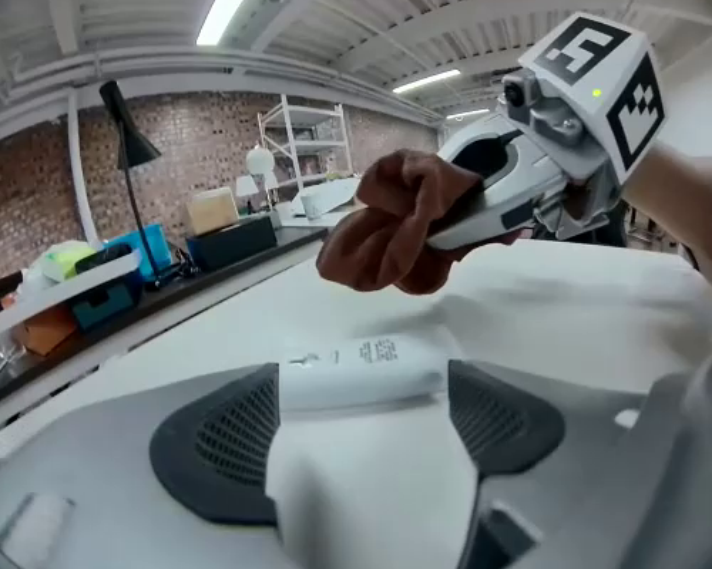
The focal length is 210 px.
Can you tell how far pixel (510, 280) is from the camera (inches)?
8.5 in.
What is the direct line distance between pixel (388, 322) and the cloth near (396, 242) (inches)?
About 3.5 in apart.
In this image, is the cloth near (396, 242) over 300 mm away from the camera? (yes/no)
No.
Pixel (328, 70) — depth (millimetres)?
Roughly 2149 mm from the viewpoint.
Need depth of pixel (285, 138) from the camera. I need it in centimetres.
250.6 cm or so.
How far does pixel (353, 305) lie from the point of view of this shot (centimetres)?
It's 23.3 cm away.
